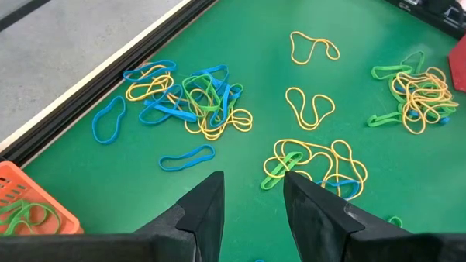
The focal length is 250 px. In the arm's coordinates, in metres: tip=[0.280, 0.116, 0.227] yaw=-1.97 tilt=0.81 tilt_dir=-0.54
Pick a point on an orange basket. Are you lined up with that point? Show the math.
Orange basket: at (8, 187)
Spot straight below the gripper: (213, 234)
Error right in the image ~ -0.232 m
Error up in the image ~ 0.044 m
Image right, in the arm's axes = (cos(yaw), sin(yaw)) = (cos(-1.97), sin(-1.97)) = (-0.389, -0.921)
Image up, in the arm's axes = (-sin(yaw), cos(yaw)) = (0.921, -0.389)
Move = error right * image right + error up * image up = -0.232 * (-0.389, -0.921) + 0.044 * (0.921, -0.389) = (0.131, 0.197) m
Goal = tip + move = (0.280, 0.116) + (0.131, 0.197) = (0.411, 0.313) m
Length of the move = sqrt(0.131**2 + 0.197**2) = 0.237 m
Lined up (within 0.02 m)? 0.237 >= 0.02, so no
